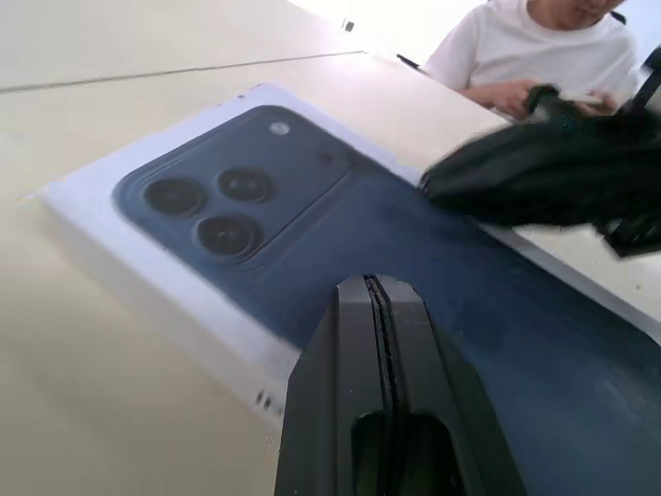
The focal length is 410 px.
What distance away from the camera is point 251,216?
0.12 m

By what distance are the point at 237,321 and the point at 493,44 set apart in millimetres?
1051

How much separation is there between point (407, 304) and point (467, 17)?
1.07m

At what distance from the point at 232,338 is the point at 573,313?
0.376 ft

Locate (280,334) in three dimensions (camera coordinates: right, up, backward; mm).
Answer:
(-12, -20, -97)

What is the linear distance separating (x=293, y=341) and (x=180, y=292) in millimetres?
30

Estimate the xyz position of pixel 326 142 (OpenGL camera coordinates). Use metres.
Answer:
(-0.001, 0.039, -0.148)

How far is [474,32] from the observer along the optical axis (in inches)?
36.83

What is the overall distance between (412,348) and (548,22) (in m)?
1.10

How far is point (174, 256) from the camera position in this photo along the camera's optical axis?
0.10m

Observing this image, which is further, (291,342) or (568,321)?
(568,321)

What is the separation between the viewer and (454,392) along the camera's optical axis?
0.205 feet

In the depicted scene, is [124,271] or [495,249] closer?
[124,271]

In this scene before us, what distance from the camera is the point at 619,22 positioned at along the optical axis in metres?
0.89

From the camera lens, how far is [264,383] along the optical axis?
9.1 centimetres

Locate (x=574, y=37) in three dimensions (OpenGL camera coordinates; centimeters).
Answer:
(55.0, 47.8, -90.1)

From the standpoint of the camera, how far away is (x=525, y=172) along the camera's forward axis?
0.407ft

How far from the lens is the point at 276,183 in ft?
0.44

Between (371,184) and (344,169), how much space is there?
11 millimetres

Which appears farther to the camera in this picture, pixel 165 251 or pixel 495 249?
pixel 495 249

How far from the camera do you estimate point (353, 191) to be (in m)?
0.13
